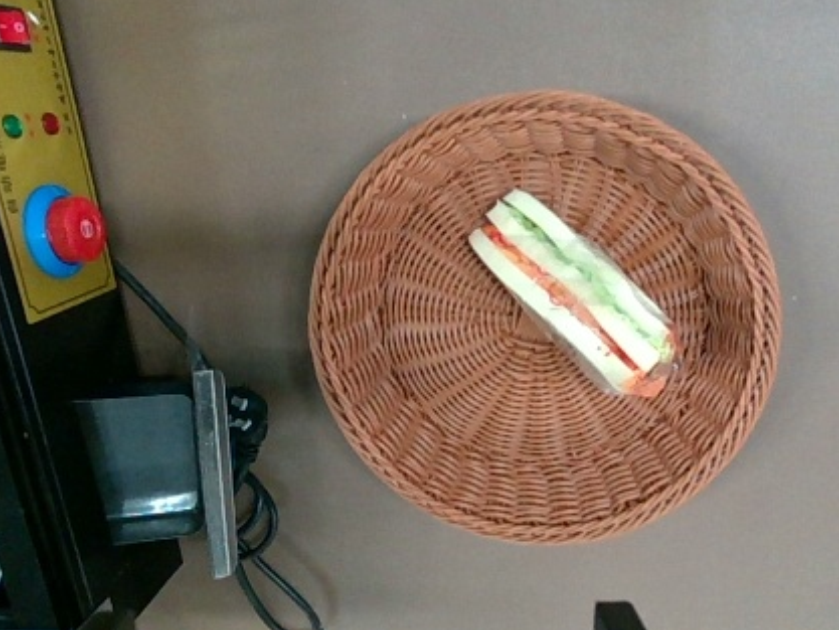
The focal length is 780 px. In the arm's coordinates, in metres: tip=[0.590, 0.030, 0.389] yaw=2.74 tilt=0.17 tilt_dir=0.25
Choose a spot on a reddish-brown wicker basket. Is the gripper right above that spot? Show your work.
Reddish-brown wicker basket: pixel (453, 397)
Spot straight below the gripper: (525, 300)
Error right in the picture ≈ -0.056 m
Error up in the picture ≈ -0.086 m
Picture right, in the arm's axes = (cos(yaw), sin(yaw)) = (cos(2.74), sin(2.74)) = (-0.920, 0.391)
Picture up, in the arm's axes = (-sin(yaw), cos(yaw)) = (-0.391, -0.920)
Move = error right * picture right + error up * picture up = -0.056 * (-0.920, 0.391) + (-0.086) * (-0.391, -0.920) = (0.085, 0.057) m
New position = tip + move = (0.590, 0.030) + (0.085, 0.057) = (0.675, 0.087) m
Length of the move = sqrt(0.085^2 + 0.057^2) = 0.102 m
Lined up (within 0.02 m)? 0.102 >= 0.02, so no
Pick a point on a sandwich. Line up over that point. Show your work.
Sandwich: pixel (550, 268)
Spot straight below the gripper: (525, 300)
Error right in the picture ≈ 0.014 m
Error up in the picture ≈ 0.019 m
Picture right, in the arm's axes = (cos(yaw), sin(yaw)) = (cos(2.74), sin(2.74)) = (-0.920, 0.391)
Picture up, in the arm's axes = (-sin(yaw), cos(yaw)) = (-0.391, -0.920)
Move = error right * picture right + error up * picture up = 0.014 * (-0.920, 0.391) + 0.019 * (-0.391, -0.920) = (-0.020, -0.012) m
New position = tip + move = (0.590, 0.030) + (-0.020, -0.012) = (0.570, 0.018) m
Length of the move = sqrt((-0.020)^2 + (-0.012)^2) = 0.023 m
Lined up before the move (within 0.02 m)? 0.023 >= 0.02, so no
